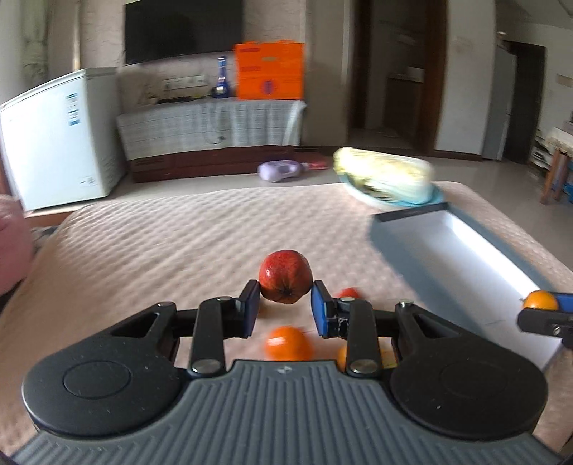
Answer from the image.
depth at the spot at pixel (258, 61) (m) = 1.4
measured distance the spot at pixel (258, 61) to the spot at pixel (114, 164) (m) = 1.2
sensor-to-spot at pixel (437, 71) distance (m) = 2.0
the spot at pixel (324, 140) range from camera (m) = 2.2
depth reading for the spot at pixel (287, 7) (m) = 1.6
point-to-point distance the spot at pixel (287, 7)–the spot at pixel (331, 249) (m) = 2.1
the spot at pixel (71, 173)–the spot at pixel (437, 71) distance (m) = 3.2
the spot at pixel (114, 164) depth value (m) = 1.6
